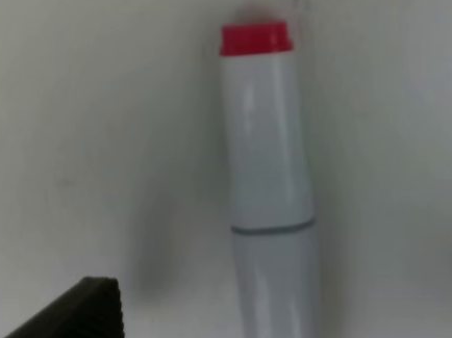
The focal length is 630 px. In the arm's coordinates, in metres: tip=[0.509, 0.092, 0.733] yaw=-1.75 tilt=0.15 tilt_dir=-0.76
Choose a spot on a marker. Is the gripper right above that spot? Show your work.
Marker: pixel (271, 233)
Where the gripper would land: (322, 282)
Error right in the image: about -0.010 m
Error up in the image: about 0.012 m
Image right, in the arm's axes = (cos(yaw), sin(yaw)) = (cos(-1.75), sin(-1.75)) = (-0.178, -0.984)
Image up, in the arm's axes = (-sin(yaw), cos(yaw)) = (0.984, -0.178)
Move = error right * image right + error up * image up = -0.010 * (-0.178, -0.984) + 0.012 * (0.984, -0.178) = (0.014, 0.008) m
New position = tip + move = (0.509, 0.092) + (0.014, 0.008) = (0.523, 0.100) m
Distance to move = sqrt(0.014^2 + 0.008^2) = 0.016 m
Lined up (within 0.02 m)? 0.016 < 0.02, so yes
